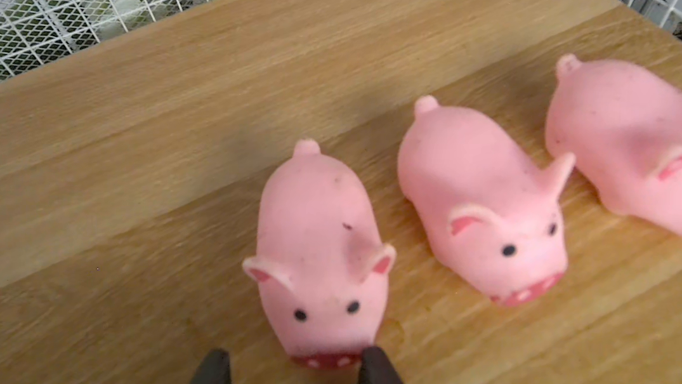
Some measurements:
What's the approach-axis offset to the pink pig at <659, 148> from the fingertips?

around 2.2 centimetres

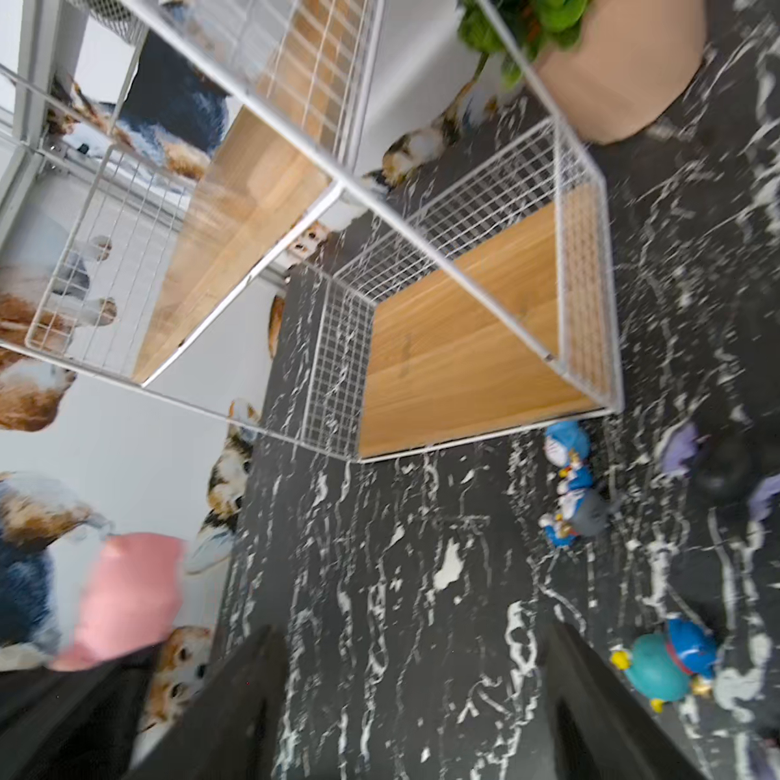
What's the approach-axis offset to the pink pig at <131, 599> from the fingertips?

around 3.4 centimetres

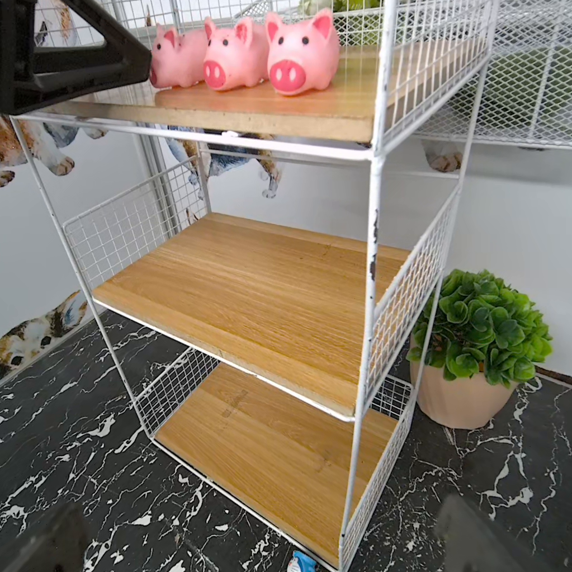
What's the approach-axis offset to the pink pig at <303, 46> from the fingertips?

around 13.6 centimetres

